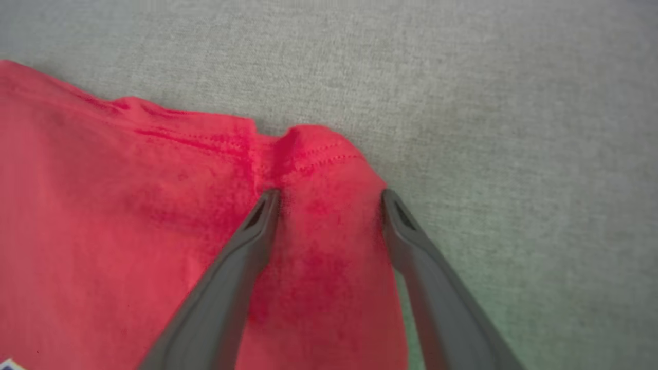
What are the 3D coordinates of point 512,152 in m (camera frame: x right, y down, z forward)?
(0.075, -0.012, 0.101)

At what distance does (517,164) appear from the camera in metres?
0.100

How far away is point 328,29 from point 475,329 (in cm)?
12.9

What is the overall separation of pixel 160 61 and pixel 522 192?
182 millimetres

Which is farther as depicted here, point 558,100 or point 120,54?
point 120,54

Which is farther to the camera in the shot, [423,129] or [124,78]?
[124,78]

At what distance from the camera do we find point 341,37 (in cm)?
11.8

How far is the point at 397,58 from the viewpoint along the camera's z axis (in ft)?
0.370

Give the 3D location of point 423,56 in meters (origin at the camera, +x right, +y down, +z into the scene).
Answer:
(0.043, -0.056, 0.111)

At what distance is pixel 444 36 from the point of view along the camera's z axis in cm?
11.1

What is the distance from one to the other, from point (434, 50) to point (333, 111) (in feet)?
0.172

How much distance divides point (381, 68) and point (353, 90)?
0.63 inches

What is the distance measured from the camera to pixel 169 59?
129 millimetres

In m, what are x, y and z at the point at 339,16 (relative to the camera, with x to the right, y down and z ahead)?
(0.006, -0.079, 0.119)

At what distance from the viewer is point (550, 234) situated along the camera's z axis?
0.311 feet

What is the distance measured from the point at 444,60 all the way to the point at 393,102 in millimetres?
29

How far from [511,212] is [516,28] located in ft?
0.266

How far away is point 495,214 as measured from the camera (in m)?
0.098

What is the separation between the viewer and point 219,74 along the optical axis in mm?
124

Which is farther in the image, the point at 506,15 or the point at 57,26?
the point at 57,26

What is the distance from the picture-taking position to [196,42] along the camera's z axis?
0.128m
